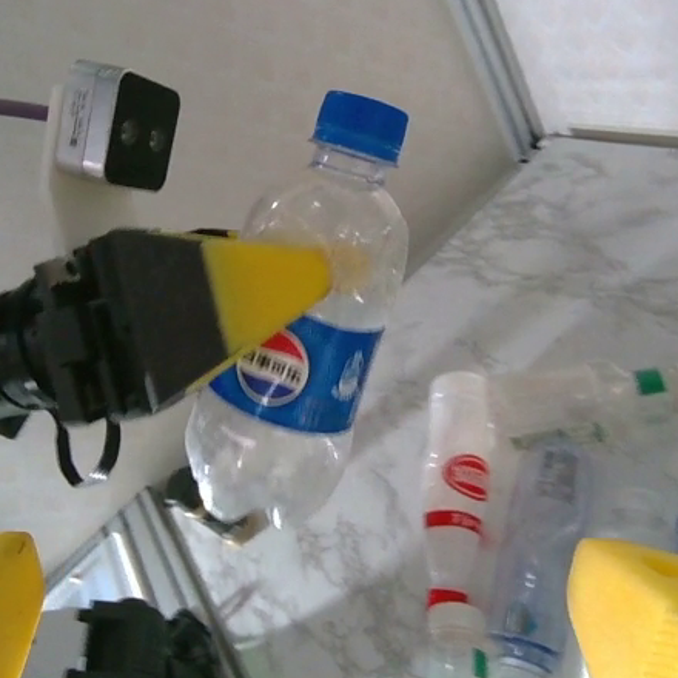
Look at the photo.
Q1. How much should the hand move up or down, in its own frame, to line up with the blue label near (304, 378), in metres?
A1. down: 0.026 meters

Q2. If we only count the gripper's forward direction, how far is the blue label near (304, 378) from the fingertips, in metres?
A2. 0.108 meters

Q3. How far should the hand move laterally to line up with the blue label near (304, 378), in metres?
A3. left: 0.001 meters

